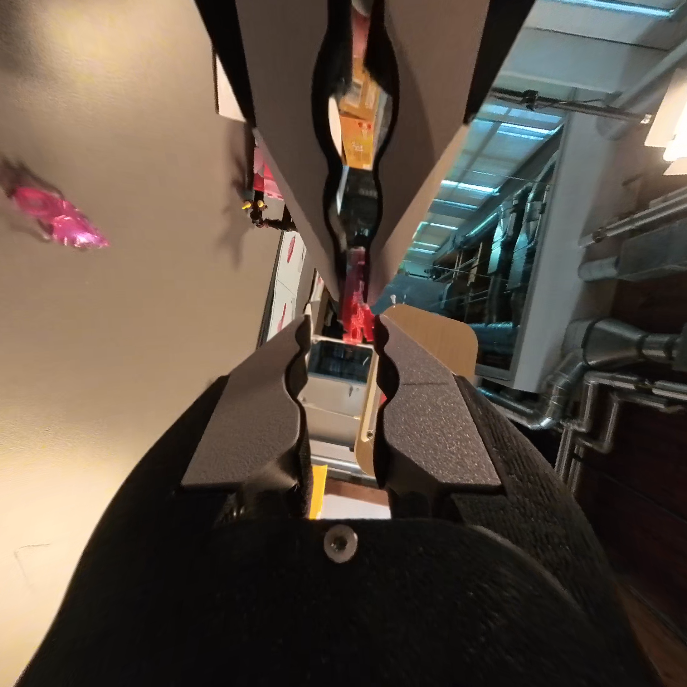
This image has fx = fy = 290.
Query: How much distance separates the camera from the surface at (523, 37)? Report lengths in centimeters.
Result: The surface at (523, 37) sits about 258.7 cm away.
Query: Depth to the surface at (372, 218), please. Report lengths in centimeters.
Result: Estimated at 390.4 cm.
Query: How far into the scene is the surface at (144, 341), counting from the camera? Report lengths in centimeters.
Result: Approximately 14.3 cm.
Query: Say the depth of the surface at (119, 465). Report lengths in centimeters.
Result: 14.4 cm or so.
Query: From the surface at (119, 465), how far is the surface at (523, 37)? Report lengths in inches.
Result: That's roughly 161.5 in.
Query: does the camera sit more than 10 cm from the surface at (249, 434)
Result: No.
